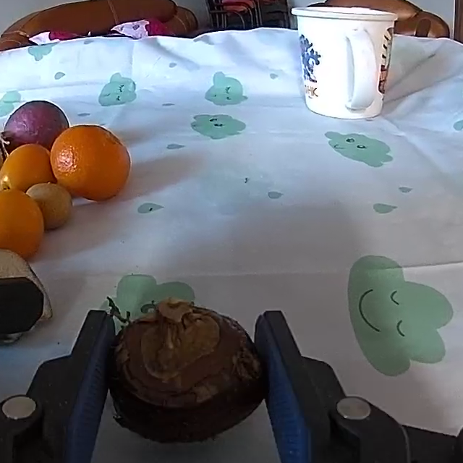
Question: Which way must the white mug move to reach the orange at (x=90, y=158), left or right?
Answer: Left.

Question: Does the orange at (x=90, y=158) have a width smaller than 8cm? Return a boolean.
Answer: True

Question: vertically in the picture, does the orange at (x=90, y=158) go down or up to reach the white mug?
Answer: Up.

